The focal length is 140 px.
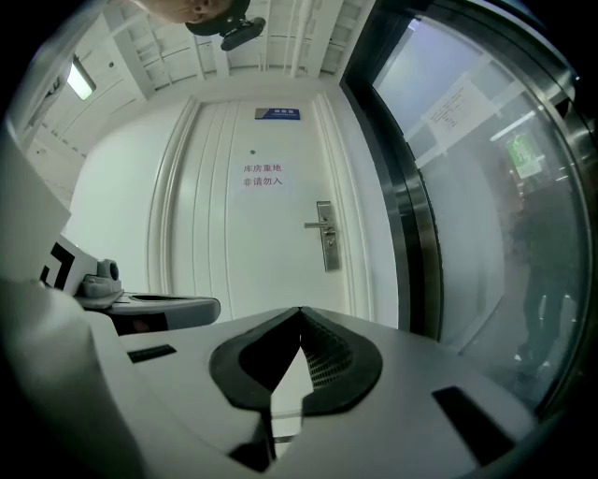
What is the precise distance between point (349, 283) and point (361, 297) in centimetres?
8.9

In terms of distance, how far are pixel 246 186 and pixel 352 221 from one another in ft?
1.74

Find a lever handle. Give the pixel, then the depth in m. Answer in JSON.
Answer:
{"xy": [318, 224], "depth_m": 0.584}

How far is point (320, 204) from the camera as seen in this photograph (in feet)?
2.19

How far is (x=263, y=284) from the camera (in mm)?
578

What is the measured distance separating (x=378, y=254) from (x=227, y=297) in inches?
28.74

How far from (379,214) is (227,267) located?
0.78 metres

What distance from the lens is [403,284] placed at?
0.61m

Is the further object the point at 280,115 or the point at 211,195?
the point at 280,115

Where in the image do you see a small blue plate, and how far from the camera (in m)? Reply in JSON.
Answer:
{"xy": [277, 114], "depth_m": 0.719}

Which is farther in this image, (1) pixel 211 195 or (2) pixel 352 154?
(2) pixel 352 154

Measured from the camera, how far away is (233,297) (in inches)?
21.61

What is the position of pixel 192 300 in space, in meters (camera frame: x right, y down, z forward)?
(-0.100, 0.058, 0.107)

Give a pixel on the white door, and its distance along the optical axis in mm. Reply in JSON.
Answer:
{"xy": [234, 252], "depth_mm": 578}

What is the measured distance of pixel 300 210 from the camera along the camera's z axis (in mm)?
651

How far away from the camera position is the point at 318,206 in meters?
0.66

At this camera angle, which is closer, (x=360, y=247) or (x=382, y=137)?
(x=360, y=247)

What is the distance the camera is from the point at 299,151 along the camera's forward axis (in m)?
0.70

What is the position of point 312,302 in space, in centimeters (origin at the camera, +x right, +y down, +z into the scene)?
(5.5, 28.5, 59.6)

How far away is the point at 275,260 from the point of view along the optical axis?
0.60 meters
